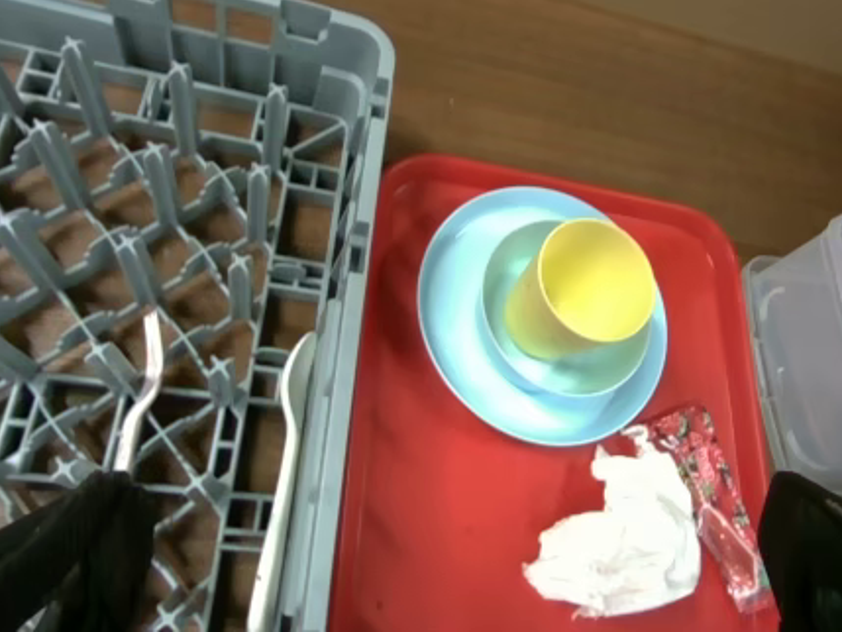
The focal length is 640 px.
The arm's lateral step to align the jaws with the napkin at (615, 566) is 9.2 cm right.
